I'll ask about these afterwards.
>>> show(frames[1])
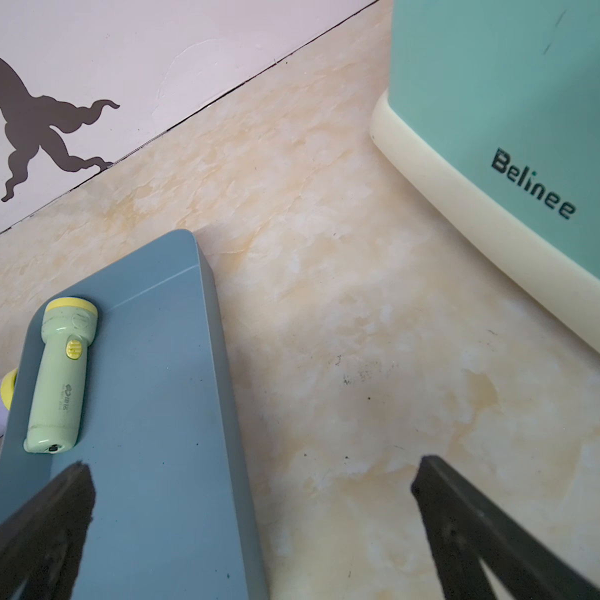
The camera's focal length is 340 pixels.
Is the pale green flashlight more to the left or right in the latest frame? left
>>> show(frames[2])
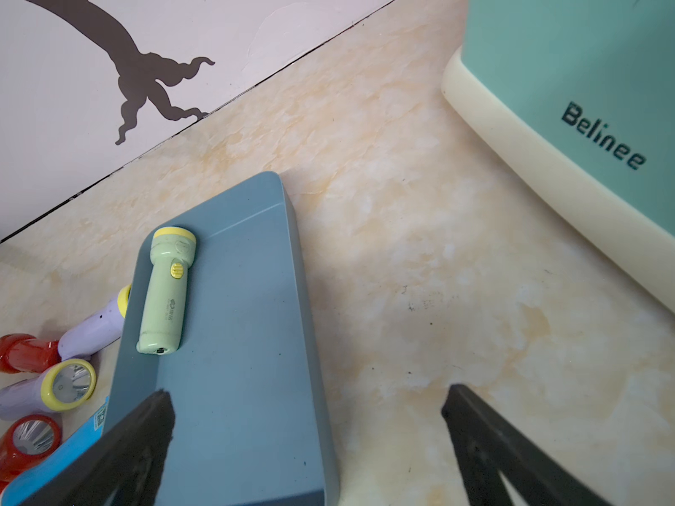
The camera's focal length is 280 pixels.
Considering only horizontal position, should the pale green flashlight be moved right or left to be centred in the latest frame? right
